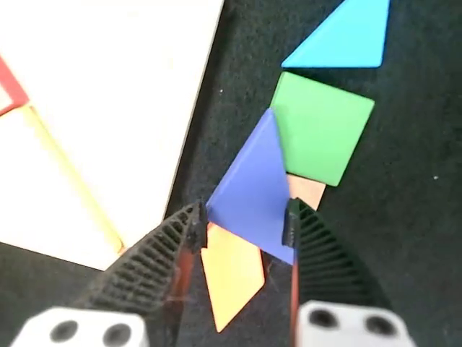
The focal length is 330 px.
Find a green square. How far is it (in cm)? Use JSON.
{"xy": [321, 126], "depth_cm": 12.7}
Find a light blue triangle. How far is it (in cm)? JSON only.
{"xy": [346, 37], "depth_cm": 11.5}
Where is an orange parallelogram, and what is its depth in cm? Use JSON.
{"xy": [231, 271], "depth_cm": 14.0}
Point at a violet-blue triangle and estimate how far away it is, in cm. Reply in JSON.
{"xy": [249, 188], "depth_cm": 12.6}
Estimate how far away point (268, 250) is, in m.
0.136
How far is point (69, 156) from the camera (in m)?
0.137
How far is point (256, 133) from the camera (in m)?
0.120
